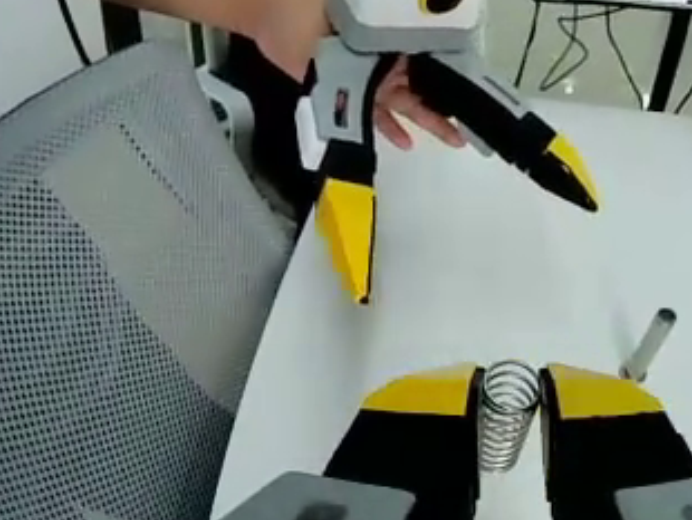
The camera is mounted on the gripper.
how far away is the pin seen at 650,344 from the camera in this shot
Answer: 21.2 centimetres.
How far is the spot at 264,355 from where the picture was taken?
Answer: 28.5 centimetres.
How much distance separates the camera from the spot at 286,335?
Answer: 29.6 centimetres.
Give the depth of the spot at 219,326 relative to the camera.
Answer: 28.9 centimetres.
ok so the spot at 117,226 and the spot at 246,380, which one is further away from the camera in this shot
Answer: The spot at 246,380.
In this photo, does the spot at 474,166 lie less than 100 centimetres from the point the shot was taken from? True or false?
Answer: True.
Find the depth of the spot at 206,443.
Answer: 25.9 centimetres.
